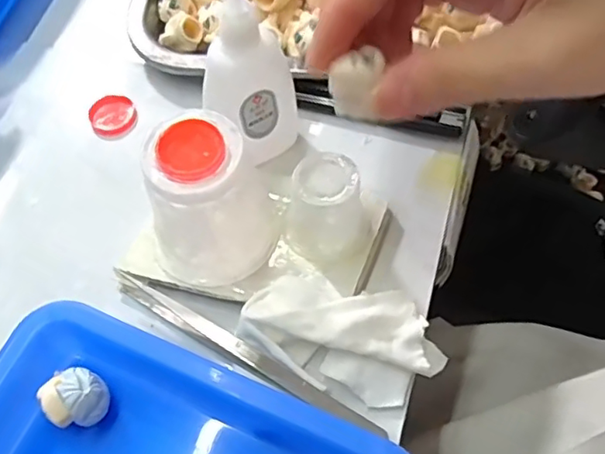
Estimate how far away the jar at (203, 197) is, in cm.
24.8
